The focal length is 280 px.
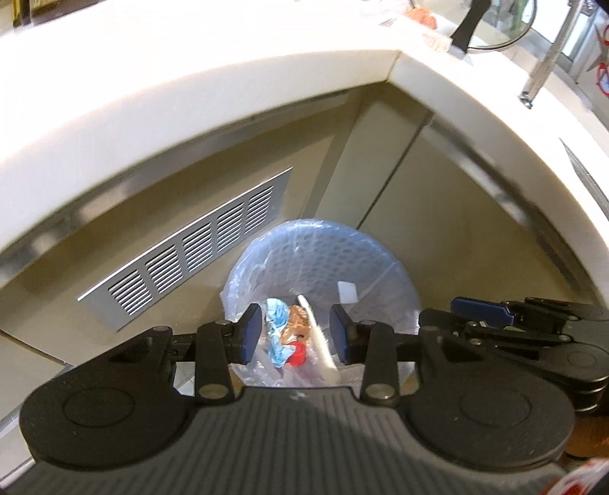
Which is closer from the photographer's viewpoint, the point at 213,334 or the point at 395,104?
the point at 213,334

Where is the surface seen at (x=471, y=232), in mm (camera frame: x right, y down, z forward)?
(197, -10, 276)

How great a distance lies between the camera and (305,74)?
15.0 cm

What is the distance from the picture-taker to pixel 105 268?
165 millimetres

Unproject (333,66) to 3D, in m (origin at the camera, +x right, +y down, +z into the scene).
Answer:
(0.025, -0.117, 0.163)

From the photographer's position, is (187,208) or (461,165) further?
(461,165)

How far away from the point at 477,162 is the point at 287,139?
189 mm

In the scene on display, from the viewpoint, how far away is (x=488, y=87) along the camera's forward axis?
257 millimetres

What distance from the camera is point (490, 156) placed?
0.20 metres

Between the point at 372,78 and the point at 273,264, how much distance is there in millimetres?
249

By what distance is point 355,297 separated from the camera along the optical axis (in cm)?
43.6

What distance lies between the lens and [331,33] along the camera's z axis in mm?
176

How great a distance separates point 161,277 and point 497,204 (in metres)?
0.33

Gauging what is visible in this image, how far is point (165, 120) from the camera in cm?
10.5

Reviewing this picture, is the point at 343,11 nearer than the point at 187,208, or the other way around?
the point at 187,208

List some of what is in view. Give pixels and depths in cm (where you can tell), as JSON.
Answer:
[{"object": "blue mesh trash bin", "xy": [373, 262]}, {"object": "white countertop", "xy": [228, 99], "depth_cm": 12.3}, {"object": "white toothbrush", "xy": [318, 338], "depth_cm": 37.9}, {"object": "grey vent grille", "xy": [190, 251], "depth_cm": 24.0}, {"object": "metal tap", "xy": [552, 61]}, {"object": "crumpled blue mask", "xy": [277, 335], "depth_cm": 37.1}]

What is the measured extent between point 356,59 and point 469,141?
5.51 inches

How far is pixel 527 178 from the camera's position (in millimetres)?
184
